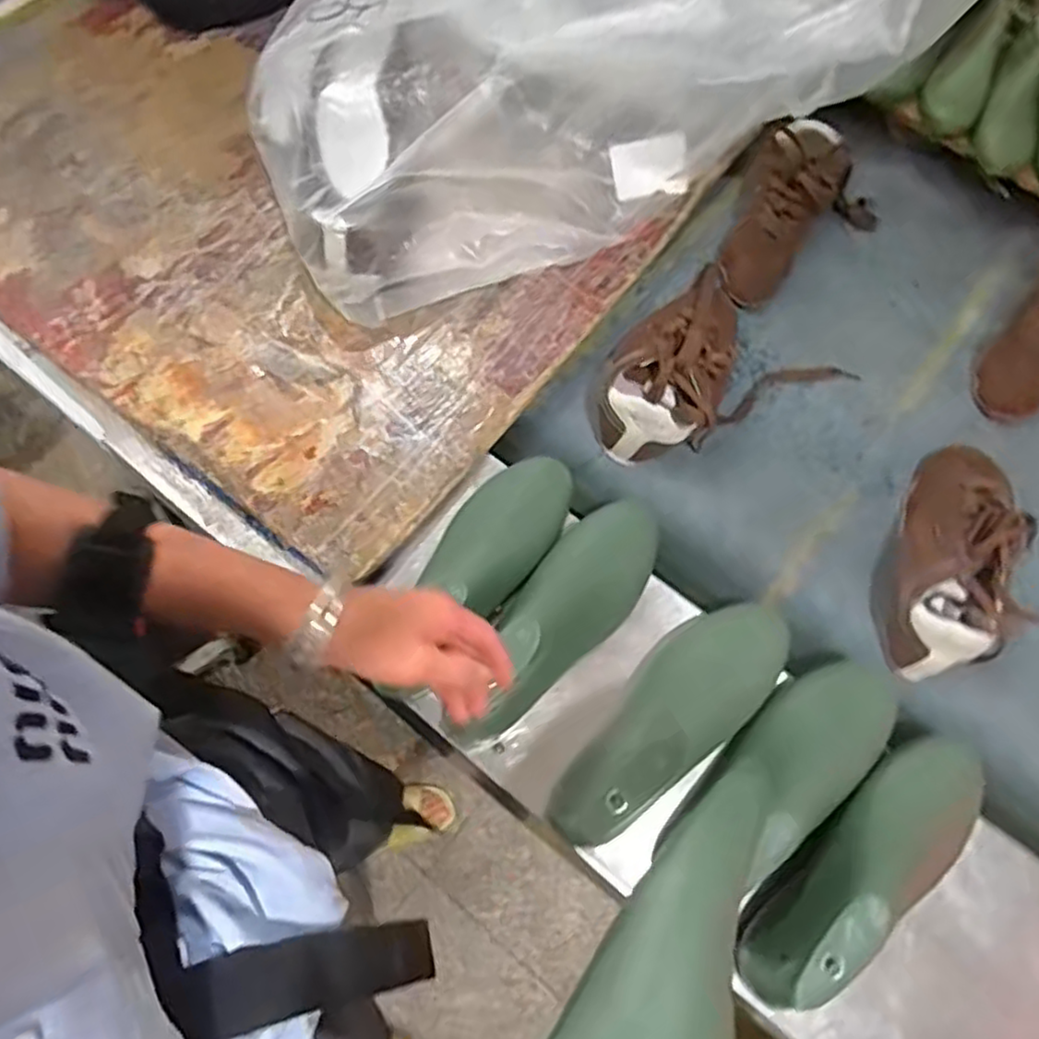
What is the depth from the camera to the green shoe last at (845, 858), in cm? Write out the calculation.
Opposite edges: (974, 755), (751, 989)
True size parallel to the image plane: about 25.1 cm
Size in the image = sqrt((974 - 751)^2 + (989 - 755)^2) = 323 px
Focal length: about 680 px
Distance from the camera = focal length * true size / size in the image = 680 * 25.1 / 323 = 52.8 cm
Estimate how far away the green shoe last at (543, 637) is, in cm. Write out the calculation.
Opposite edges: (646, 510), (461, 742)
True size parallel to the image plane: about 25.8 cm
Size in the image = sqrt((646 - 461)^2 + (742 - 510)^2) = 297 px
Distance from the camera = focal length * true size / size in the image = 680 * 25.8 / 297 = 59.1 cm
